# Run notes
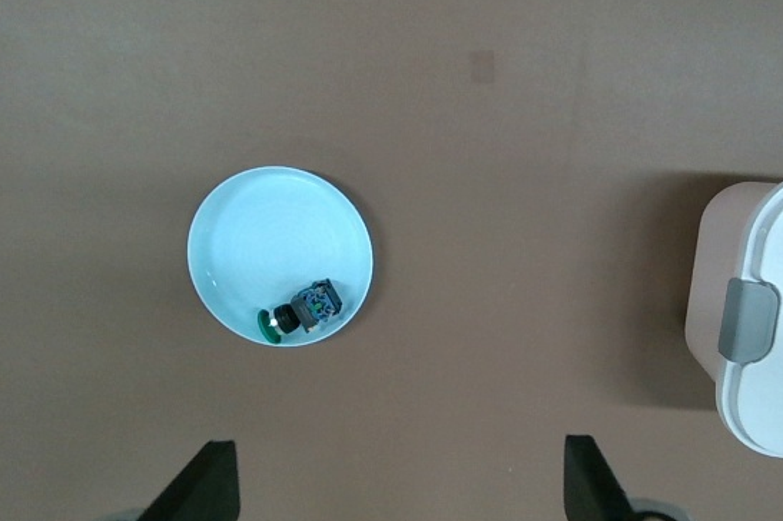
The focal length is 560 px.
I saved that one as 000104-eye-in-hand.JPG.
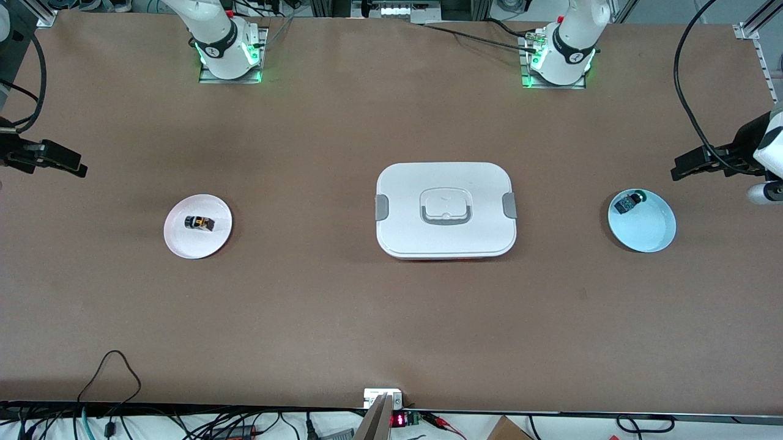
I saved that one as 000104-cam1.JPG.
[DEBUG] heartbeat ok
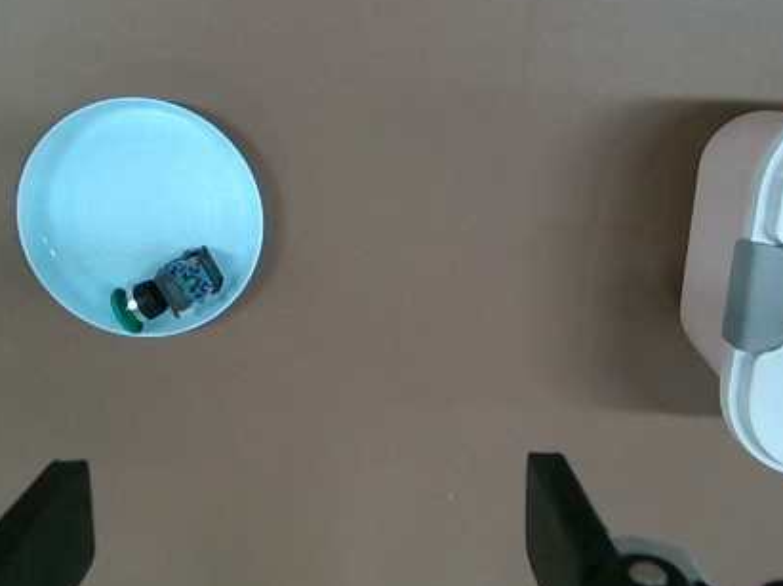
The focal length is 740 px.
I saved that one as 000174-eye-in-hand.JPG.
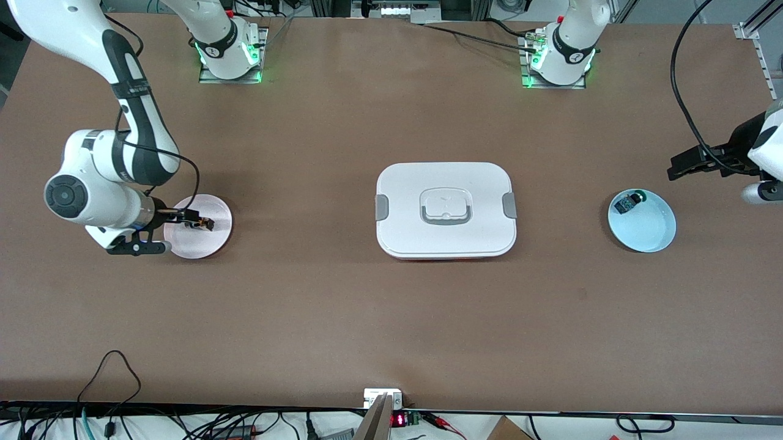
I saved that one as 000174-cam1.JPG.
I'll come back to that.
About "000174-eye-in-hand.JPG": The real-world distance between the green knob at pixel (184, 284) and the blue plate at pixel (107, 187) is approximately 0.096 m.
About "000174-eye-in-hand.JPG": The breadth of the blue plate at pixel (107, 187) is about 0.185 m.
